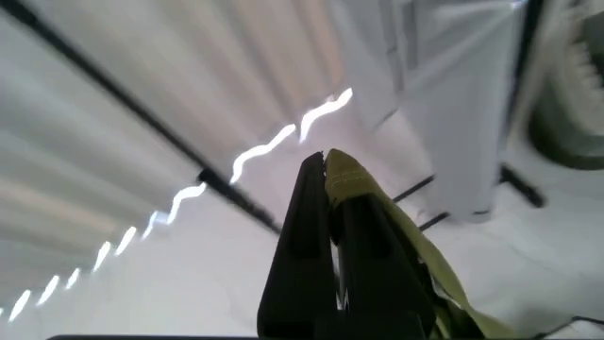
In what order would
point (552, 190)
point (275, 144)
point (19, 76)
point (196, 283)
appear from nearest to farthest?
1. point (19, 76)
2. point (552, 190)
3. point (196, 283)
4. point (275, 144)

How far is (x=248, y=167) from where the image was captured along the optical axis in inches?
61.62

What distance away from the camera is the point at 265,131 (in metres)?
1.482

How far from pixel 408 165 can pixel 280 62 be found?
67.0 cm

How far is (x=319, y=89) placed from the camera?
1480 millimetres

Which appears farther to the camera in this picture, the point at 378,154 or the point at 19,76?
the point at 378,154

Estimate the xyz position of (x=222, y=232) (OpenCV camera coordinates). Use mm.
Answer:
(-360, 278, 1418)

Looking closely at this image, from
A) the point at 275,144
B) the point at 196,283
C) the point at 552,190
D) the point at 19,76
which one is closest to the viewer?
the point at 19,76

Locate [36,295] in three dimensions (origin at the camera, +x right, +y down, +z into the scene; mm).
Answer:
(-1236, 572, 1425)

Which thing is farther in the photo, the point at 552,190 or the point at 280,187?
the point at 280,187

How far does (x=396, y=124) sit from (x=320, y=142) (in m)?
0.358

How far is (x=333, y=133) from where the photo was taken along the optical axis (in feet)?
4.859

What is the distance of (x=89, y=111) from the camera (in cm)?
102.2

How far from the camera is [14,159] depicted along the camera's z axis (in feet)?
3.303

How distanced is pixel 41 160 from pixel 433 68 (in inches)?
49.59

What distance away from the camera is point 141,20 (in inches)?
36.49

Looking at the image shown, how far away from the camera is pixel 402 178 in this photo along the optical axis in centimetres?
124.3

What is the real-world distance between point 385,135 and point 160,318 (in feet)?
4.107

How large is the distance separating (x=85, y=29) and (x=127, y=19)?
0.119 meters

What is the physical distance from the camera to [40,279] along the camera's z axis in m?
1.390

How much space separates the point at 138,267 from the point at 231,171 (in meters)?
0.647

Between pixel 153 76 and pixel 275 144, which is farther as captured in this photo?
pixel 275 144

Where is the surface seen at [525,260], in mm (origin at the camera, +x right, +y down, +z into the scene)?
(710, 277, 966)
